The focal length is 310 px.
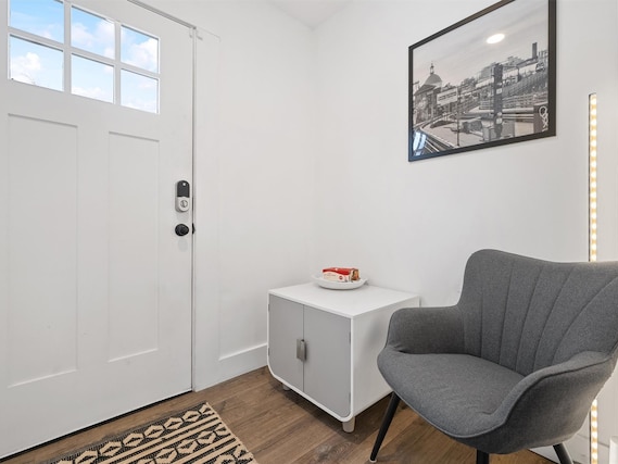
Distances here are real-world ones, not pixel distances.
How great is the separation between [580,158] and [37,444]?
8.62ft

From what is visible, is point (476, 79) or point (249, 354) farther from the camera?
point (249, 354)

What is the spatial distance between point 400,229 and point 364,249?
31cm

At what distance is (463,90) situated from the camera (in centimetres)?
162

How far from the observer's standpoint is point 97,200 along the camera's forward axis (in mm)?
1505

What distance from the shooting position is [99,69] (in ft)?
5.00

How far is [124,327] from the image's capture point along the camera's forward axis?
1.59 m

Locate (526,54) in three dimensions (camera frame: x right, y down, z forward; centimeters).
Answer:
(98, -80, 139)

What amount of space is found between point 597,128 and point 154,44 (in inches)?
84.6

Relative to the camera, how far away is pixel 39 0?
1369mm

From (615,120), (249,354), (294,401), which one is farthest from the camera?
(249,354)

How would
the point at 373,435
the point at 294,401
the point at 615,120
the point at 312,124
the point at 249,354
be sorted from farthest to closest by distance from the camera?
the point at 312,124 → the point at 249,354 → the point at 294,401 → the point at 373,435 → the point at 615,120

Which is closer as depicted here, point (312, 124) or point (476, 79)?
point (476, 79)

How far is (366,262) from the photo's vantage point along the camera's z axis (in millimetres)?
2093

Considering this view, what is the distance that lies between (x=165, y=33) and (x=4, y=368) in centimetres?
179

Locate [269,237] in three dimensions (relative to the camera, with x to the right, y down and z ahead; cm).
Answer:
(-28, 4, 220)

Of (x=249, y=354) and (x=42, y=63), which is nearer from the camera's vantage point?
(x=42, y=63)

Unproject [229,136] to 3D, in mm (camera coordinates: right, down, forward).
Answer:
(-511, -616, 1987)

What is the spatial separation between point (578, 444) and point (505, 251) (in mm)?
820

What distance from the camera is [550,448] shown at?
129 centimetres

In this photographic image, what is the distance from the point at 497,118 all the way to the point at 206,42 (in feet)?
5.53

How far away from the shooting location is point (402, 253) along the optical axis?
188 cm

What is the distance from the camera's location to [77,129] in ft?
4.73
